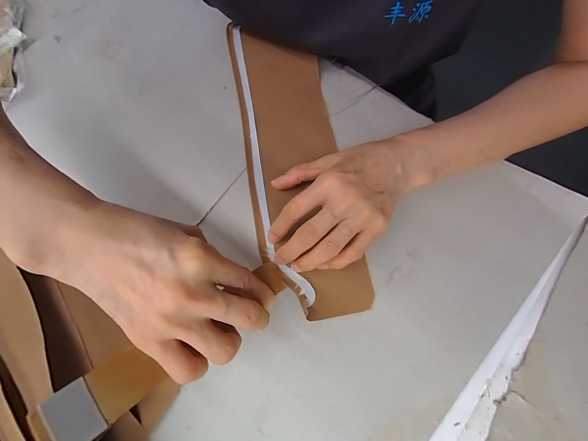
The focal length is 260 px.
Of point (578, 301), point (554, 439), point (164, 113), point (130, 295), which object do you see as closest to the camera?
point (130, 295)

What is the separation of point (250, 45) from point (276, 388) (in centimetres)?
35.7

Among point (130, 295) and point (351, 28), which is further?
point (351, 28)

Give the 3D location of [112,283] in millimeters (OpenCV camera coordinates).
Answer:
(-106, 37, 150)

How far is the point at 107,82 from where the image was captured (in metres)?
0.333

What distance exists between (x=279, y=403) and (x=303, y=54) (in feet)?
1.170

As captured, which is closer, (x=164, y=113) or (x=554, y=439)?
(x=554, y=439)

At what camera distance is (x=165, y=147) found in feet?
0.989

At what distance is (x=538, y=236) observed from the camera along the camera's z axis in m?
0.240

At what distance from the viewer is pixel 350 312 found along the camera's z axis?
0.739 feet

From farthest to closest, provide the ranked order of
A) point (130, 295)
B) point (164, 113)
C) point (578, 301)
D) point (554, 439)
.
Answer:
1. point (164, 113)
2. point (578, 301)
3. point (554, 439)
4. point (130, 295)

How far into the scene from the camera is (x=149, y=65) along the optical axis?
338 millimetres

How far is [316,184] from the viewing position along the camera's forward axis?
0.711 ft

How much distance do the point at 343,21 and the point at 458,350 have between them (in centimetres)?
31.3

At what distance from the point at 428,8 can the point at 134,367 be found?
1.159ft

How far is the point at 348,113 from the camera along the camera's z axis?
0.299 meters

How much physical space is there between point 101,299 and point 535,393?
0.320 m

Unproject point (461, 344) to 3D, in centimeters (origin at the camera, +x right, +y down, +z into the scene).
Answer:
(13.9, 10.3, 21.4)

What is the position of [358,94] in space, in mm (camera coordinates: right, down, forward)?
(76, -150, 306)

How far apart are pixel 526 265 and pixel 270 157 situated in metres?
0.264

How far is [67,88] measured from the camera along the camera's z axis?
0.337 metres

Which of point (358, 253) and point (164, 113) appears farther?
point (164, 113)

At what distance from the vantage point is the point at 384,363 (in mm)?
213
